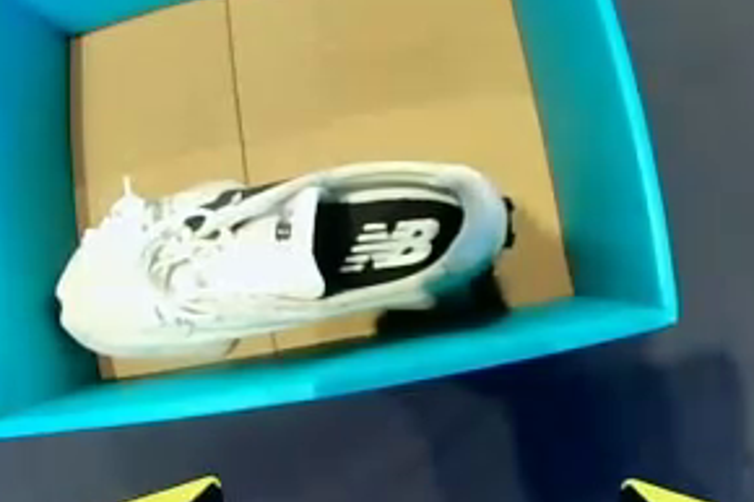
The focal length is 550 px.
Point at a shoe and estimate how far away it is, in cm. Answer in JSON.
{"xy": [198, 269], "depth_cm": 27.1}
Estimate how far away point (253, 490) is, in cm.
37.0
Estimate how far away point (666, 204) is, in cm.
37.8
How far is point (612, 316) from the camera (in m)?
0.249
